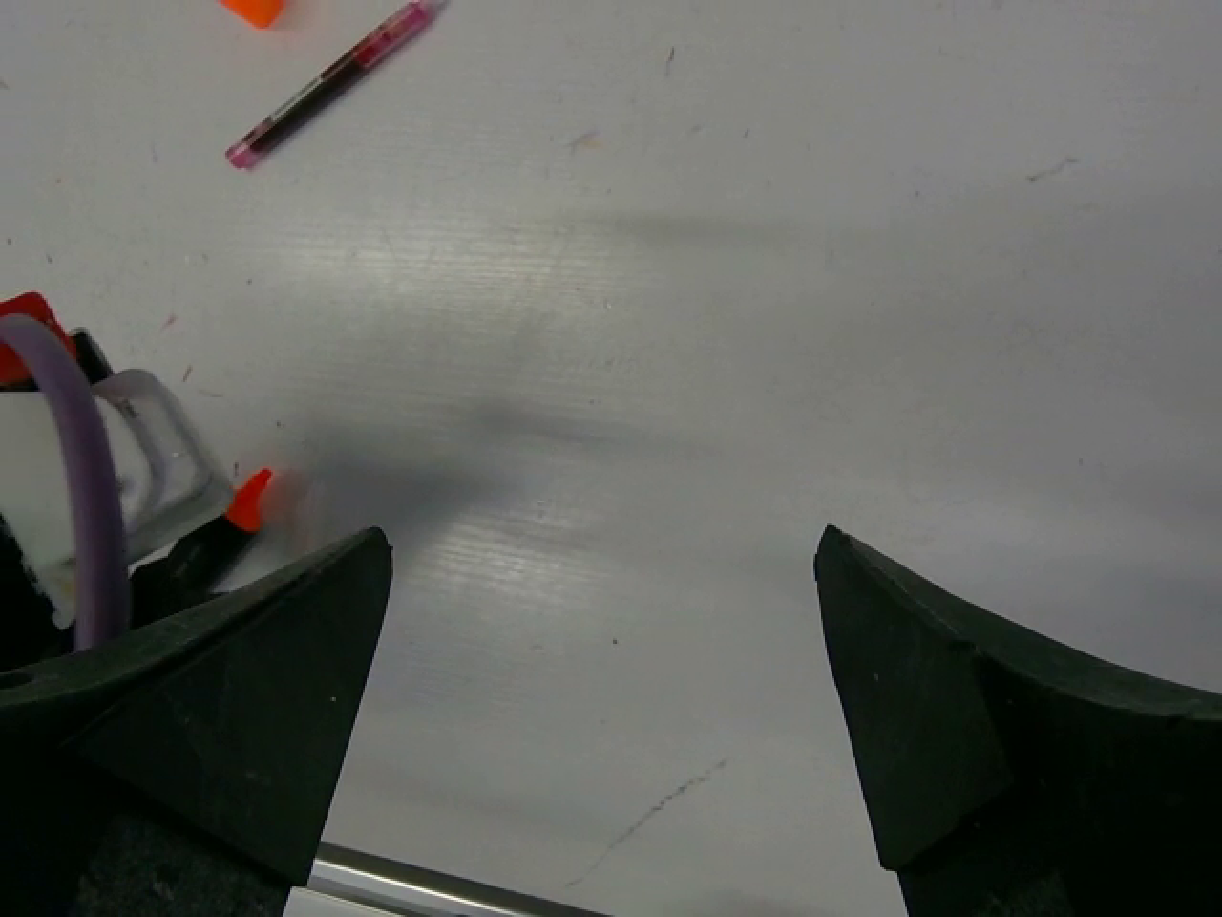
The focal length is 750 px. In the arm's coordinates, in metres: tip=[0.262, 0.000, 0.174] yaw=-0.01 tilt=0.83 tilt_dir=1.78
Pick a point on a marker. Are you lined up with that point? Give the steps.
Marker: pixel (354, 67)
Going straight down, the gripper lands at: (712, 471)
Offset right in the image ≈ -0.154 m
Offset up in the image ≈ 0.173 m
Image right, in the arm's axes = (cos(yaw), sin(yaw)) = (cos(-0.01), sin(-0.01)) = (1.000, -0.010)
Image up, in the arm's axes = (-sin(yaw), cos(yaw)) = (0.010, 1.000)
Move = offset right × image right + offset up × image up = -0.154 × (1.000, -0.010) + 0.173 × (0.010, 1.000) = (-0.152, 0.175) m
New position = tip + move = (0.262, 0.000) + (-0.152, 0.175) = (0.110, 0.175) m
Distance to move = √((-0.152)² + 0.175²) = 0.232 m
Lined up (within 0.02 m)? 0.232 ≥ 0.02, so no
